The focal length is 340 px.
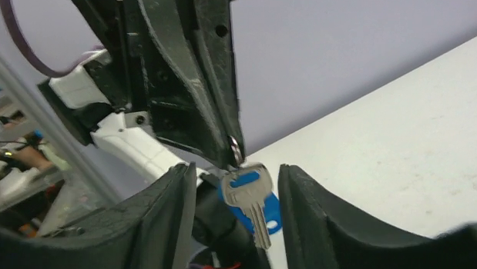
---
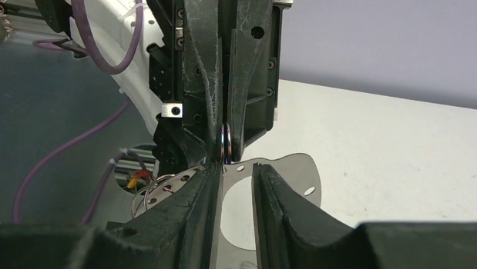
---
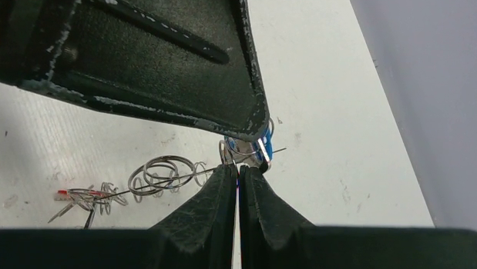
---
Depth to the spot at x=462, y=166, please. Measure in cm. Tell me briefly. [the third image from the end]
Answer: About 50.0 centimetres from the camera.
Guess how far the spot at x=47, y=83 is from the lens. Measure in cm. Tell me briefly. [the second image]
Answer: Roughly 63.7 centimetres.
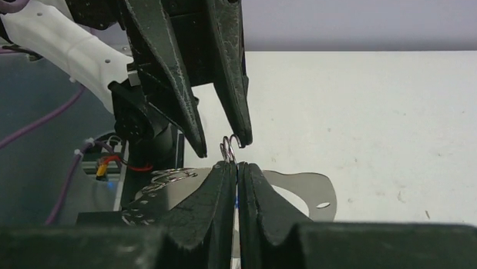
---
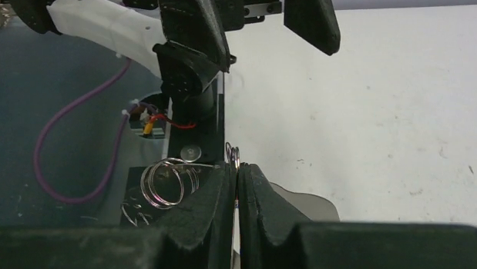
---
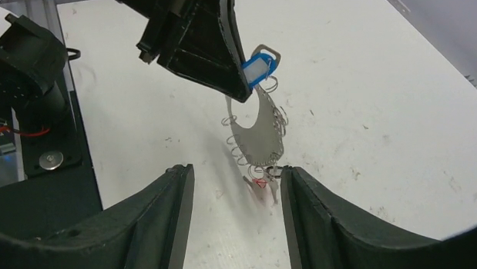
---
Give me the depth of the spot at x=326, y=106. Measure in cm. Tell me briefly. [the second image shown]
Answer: Roughly 70.1 centimetres.
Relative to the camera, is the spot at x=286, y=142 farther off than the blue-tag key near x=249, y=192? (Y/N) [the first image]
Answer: Y
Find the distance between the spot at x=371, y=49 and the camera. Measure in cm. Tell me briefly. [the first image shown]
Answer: Maybe 75.7 centimetres.
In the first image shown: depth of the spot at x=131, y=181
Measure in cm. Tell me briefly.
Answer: Estimated at 78.8 centimetres.
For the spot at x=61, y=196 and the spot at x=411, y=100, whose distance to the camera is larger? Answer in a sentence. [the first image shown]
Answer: It's the spot at x=61, y=196.
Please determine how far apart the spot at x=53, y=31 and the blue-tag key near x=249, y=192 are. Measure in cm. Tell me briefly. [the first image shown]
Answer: Somewhere around 60.2 centimetres.
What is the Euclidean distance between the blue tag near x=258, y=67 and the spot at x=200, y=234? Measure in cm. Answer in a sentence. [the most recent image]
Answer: It's about 23.6 centimetres.
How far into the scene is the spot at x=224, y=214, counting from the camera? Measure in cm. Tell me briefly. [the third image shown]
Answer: Looks like 10.1 centimetres.
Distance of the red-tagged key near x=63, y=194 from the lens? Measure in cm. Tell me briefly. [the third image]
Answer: 29.2 centimetres or so.
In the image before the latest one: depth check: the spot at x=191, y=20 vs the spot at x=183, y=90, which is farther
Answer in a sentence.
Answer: The spot at x=183, y=90 is the more distant one.
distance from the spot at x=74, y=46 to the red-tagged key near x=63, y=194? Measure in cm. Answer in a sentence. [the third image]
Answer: I get 25.7 centimetres.
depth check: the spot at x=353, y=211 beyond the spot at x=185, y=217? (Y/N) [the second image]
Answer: Y
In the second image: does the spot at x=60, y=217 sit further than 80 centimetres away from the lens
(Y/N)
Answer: N
